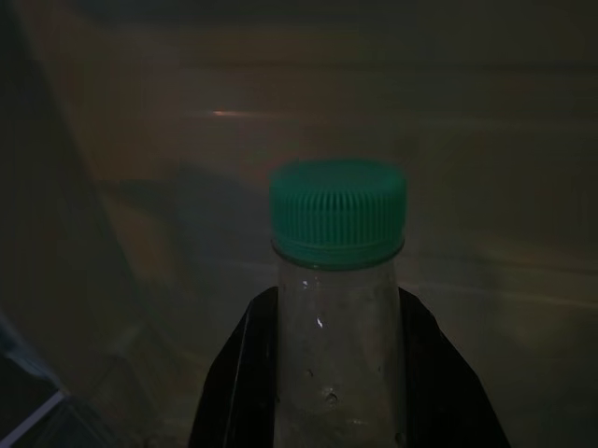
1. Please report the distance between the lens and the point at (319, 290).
The camera sees the point at (319, 290) at a depth of 77 mm.
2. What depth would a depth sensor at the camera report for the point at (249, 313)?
From the viewpoint of this photo, the point at (249, 313) is 85 mm away.
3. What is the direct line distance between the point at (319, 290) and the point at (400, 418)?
The distance from the point at (319, 290) to the point at (400, 418) is 34 mm.
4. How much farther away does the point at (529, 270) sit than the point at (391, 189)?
The range offset of the point at (529, 270) beyond the point at (391, 189) is 105 mm.
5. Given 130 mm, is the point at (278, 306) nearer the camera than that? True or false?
true
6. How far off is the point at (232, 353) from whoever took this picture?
The distance between the lens and the point at (232, 353) is 75 mm.
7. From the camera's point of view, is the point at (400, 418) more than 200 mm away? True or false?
false
